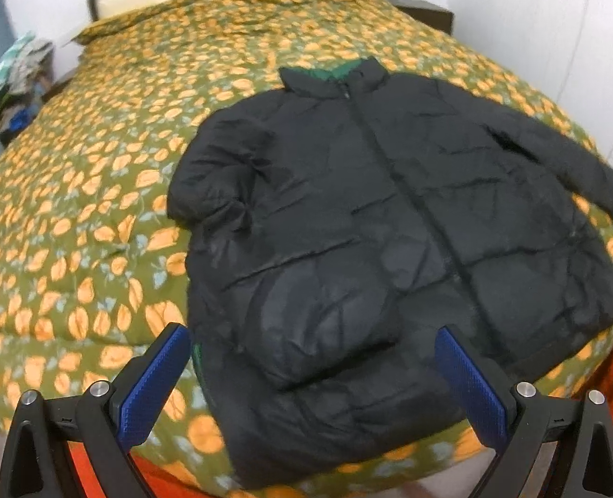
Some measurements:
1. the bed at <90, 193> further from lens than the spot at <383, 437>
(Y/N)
Y.
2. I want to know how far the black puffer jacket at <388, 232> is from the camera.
28.7 centimeters.
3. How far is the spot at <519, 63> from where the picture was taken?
104.3 centimeters.
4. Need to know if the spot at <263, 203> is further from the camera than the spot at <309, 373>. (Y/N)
Y.
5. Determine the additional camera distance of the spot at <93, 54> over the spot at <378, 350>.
77.4 centimeters.
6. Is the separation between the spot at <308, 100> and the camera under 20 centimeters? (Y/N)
N.
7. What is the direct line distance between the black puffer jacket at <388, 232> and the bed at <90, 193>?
48.5 centimeters.
